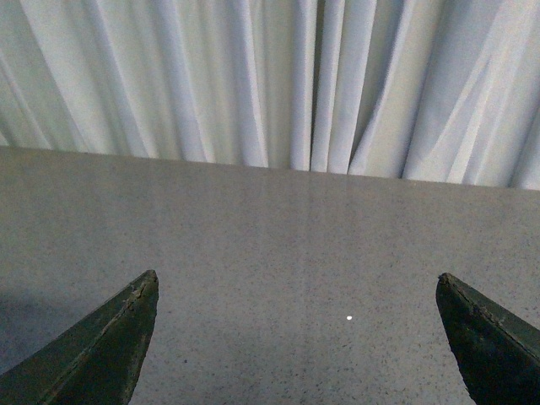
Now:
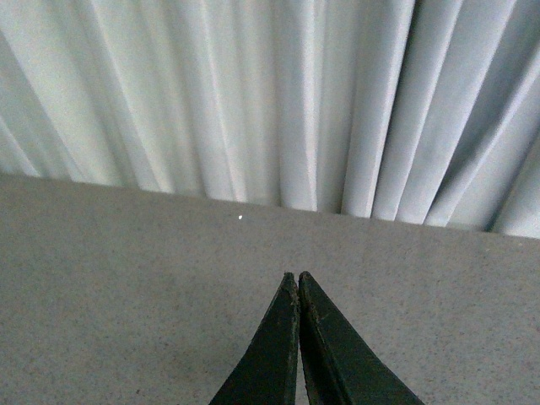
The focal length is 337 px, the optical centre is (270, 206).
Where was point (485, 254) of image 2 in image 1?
[389, 192]
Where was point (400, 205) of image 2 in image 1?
[328, 159]
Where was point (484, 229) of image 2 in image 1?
[394, 176]
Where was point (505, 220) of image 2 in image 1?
[406, 167]
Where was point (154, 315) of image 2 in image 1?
[137, 226]
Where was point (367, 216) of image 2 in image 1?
[306, 169]
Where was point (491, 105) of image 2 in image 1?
[378, 76]
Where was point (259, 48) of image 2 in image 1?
[218, 40]
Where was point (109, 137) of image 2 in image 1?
[108, 114]
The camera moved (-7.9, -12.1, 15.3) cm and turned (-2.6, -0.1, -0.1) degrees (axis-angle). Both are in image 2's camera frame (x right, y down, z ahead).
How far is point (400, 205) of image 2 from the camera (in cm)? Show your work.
In image 1: (328, 159)
Lens distortion: small
Corrected for the turn = (328, 159) rotated by (2.6, 0.1, 0.1) degrees = (329, 143)
Shift in x = 329 - 400 = -71 px
Pixels from centre = 329 - 270 = 59 px
Depth = (focal length * move right - pixels from centre * move ahead) / shift = (337 * (-7.9) - 59 * 15.3) / (-71) = (-2662.3 - 902.7) / (-71) = -3565 / (-71) = 50.2 cm
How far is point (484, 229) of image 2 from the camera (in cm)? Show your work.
In image 1: (394, 176)
Lens distortion: small
Corrected for the turn = (394, 176) rotated by (2.6, 0.1, 0.1) degrees = (395, 161)
Shift in x = 395 - 484 = -89 px
Pixels from centre = 395 - 270 = 125 px
Depth = (focal length * move right - pixels from centre * move ahead) / shift = (337 * (-7.9) - 125 * 15.3) / (-89) = (-2662.3 - 1912.5) / (-89) = -4574.8 / (-89) = 51.4 cm
